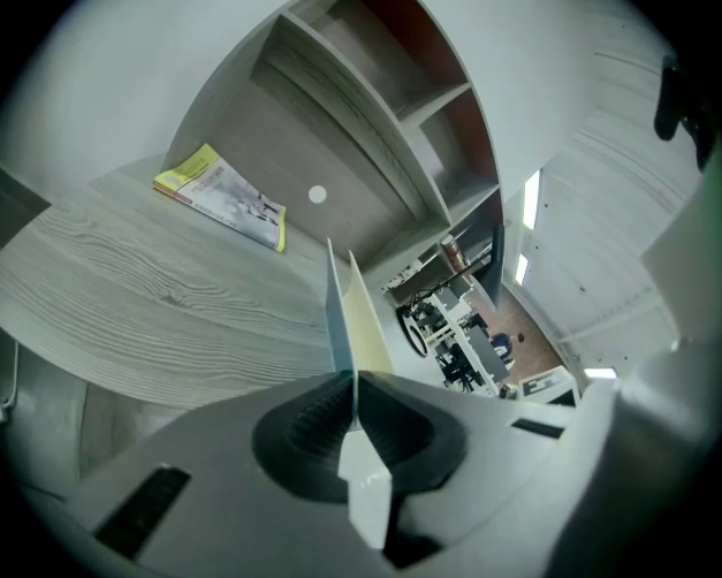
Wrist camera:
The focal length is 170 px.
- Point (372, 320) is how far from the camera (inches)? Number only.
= 5.7
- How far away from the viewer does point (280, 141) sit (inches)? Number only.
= 11.8
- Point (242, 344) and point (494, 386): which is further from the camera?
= point (494, 386)
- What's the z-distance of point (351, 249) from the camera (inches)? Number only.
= 23.3
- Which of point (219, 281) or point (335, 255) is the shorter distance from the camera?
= point (219, 281)
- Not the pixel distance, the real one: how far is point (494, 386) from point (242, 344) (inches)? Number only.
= 104.7
